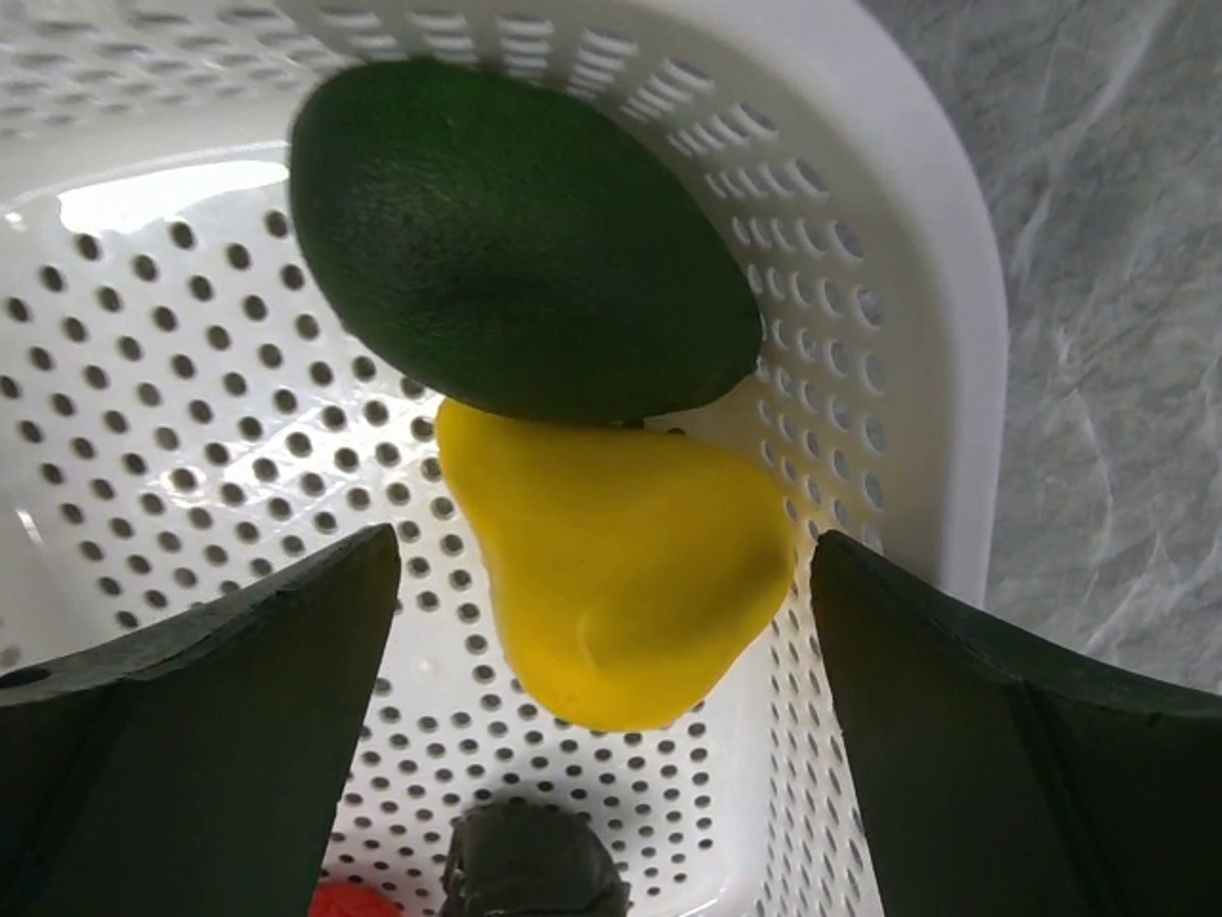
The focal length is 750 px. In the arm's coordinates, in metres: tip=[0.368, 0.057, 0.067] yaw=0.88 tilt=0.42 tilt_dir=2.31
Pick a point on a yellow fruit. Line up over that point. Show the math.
Yellow fruit: pixel (611, 564)
Going straight down, the gripper lands at: (599, 547)
Error right in the image ≈ 0.002 m
Error up in the image ≈ 0.002 m
Image right, in the arm's axes = (cos(yaw), sin(yaw)) = (cos(0.88), sin(0.88)) = (0.637, 0.771)
Image up, in the arm's axes = (-sin(yaw), cos(yaw)) = (-0.771, 0.637)
Move = error right * image right + error up * image up = 0.002 * (0.637, 0.771) + 0.002 * (-0.771, 0.637) = (0.000, 0.003) m
New position = tip + move = (0.368, 0.057) + (0.000, 0.003) = (0.368, 0.060) m
Distance to move = sqrt(0.000^2 + 0.003^2) = 0.003 m
Lined up before the move (within 0.02 m)? 0.003 < 0.02, so yes
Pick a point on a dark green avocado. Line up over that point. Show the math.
Dark green avocado: pixel (516, 239)
Going straight down, the gripper lands at: (599, 547)
Error right in the image ≈ -0.012 m
Error up in the image ≈ 0.060 m
Image right, in the arm's axes = (cos(yaw), sin(yaw)) = (cos(0.88), sin(0.88)) = (0.637, 0.771)
Image up, in the arm's axes = (-sin(yaw), cos(yaw)) = (-0.771, 0.637)
Move = error right * image right + error up * image up = -0.012 * (0.637, 0.771) + 0.060 * (-0.771, 0.637) = (-0.054, 0.029) m
New position = tip + move = (0.368, 0.057) + (-0.054, 0.029) = (0.314, 0.086) m
Distance to move = sqrt((-0.054)^2 + 0.029^2) = 0.061 m
Lined up before the move (within 0.02 m)? 0.061 >= 0.02, so no
